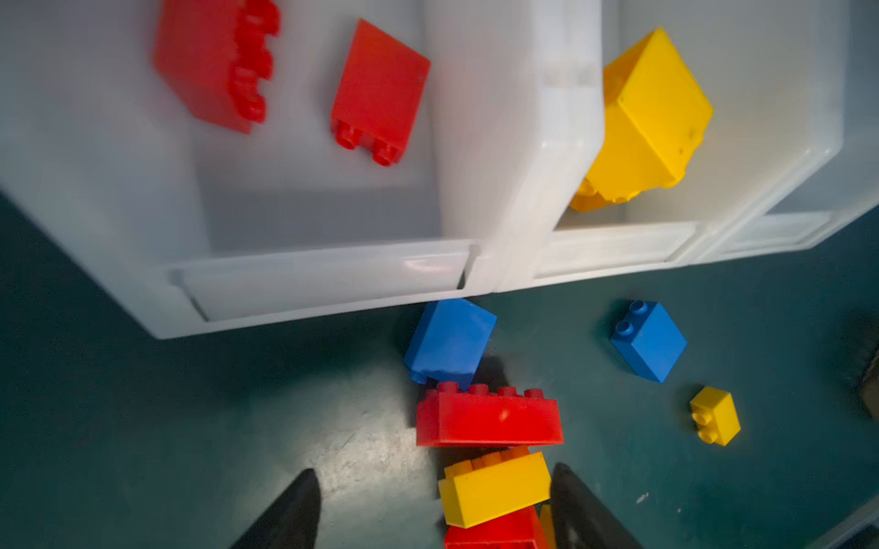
[request] Would packing the blue lego near column 648, row 340 away shrink the tally of items right of the gripper in the camera's view? Return JSON.
[reply] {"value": "yes"}
[request] Sorting detections by x descending, would the blue lego near column 648, row 340 come before or after an object sitting exactly at the image centre? Return JSON.
[reply] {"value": "before"}
